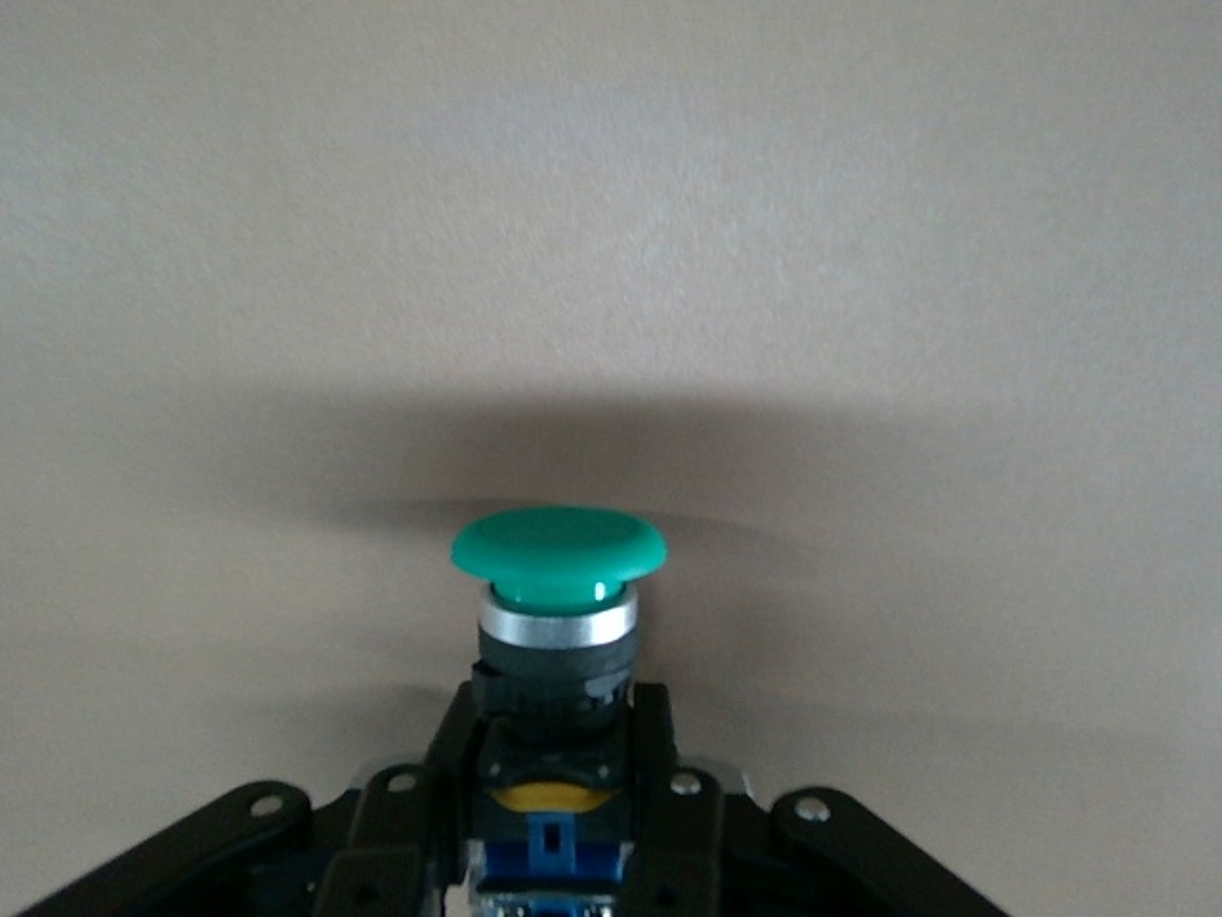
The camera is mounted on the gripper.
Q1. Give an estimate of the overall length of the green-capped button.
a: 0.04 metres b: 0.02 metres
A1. a

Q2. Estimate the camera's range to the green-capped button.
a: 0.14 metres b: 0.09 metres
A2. a

